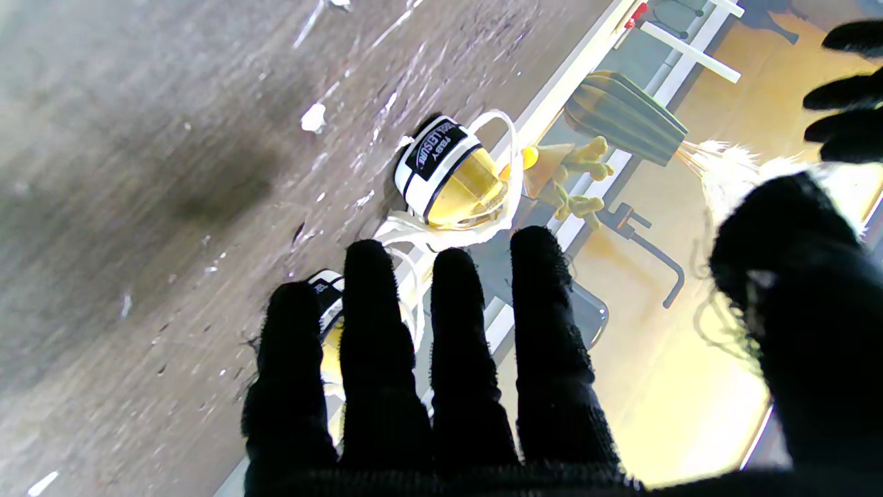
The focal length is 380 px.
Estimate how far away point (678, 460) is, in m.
0.546
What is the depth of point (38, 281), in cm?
8.6
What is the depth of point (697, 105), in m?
0.615
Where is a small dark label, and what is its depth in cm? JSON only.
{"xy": [437, 143], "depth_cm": 23.3}
